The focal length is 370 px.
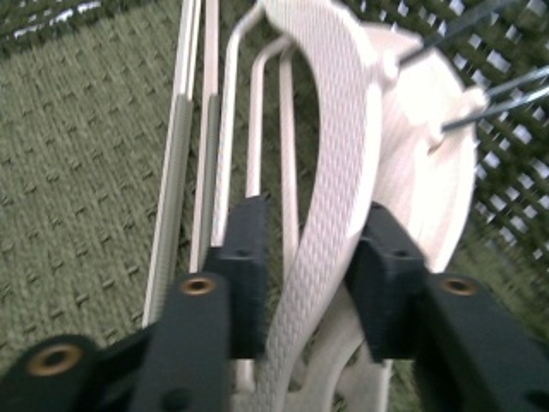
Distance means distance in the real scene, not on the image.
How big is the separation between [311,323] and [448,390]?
32 mm

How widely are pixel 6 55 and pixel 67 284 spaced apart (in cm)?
16.8

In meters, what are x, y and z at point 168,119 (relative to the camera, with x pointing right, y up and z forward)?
(-0.063, 0.051, 0.219)

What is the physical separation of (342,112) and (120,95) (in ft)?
0.599

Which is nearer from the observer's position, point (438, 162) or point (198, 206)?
point (438, 162)

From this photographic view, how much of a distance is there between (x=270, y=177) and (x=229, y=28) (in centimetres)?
12.0

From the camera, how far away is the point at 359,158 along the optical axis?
85 mm

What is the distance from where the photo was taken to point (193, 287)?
0.074 metres

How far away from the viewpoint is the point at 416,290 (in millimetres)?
76

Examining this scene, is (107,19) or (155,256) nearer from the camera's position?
(155,256)

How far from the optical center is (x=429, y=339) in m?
0.069

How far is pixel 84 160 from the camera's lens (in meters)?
0.208

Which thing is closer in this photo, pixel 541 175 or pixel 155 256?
pixel 541 175

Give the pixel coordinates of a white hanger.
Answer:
(333,162)

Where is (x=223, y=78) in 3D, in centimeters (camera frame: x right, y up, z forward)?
(-3.2, 8.1, 23.4)

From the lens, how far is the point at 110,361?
6.3 cm

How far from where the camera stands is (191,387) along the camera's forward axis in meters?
0.049

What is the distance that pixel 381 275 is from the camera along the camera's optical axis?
7.6cm
